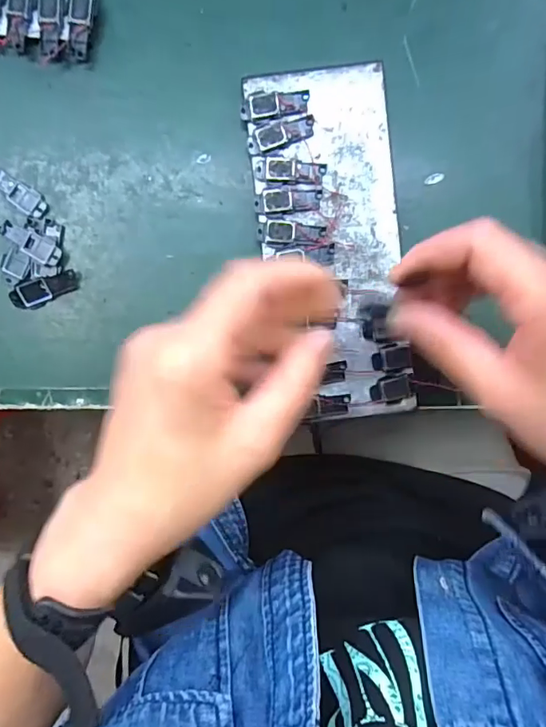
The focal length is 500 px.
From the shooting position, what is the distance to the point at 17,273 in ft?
0.97

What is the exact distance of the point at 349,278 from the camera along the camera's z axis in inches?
11.56

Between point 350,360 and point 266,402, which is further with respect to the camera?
point 350,360

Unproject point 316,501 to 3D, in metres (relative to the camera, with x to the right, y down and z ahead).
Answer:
(0.033, 0.106, 0.382)

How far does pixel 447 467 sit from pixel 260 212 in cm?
26.6

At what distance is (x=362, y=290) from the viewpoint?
0.962 feet

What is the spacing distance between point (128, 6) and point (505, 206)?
0.25 m

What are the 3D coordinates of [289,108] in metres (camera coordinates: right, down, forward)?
(0.009, -0.147, 0.286)

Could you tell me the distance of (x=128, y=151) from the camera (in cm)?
29.7

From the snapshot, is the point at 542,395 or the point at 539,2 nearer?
the point at 542,395

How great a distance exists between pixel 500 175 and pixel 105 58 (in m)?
0.24

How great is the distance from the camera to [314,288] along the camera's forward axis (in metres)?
0.21

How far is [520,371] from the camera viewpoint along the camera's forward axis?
203 millimetres

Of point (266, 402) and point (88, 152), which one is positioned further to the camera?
point (88, 152)

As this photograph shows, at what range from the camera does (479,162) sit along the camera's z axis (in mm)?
299

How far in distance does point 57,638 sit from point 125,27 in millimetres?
324

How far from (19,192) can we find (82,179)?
0.126 ft

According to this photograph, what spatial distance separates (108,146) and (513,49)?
9.68 inches

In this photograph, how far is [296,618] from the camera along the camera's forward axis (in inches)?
9.29

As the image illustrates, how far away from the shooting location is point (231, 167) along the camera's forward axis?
11.72 inches

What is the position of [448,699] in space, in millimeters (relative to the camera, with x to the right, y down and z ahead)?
(71, 135, 201)
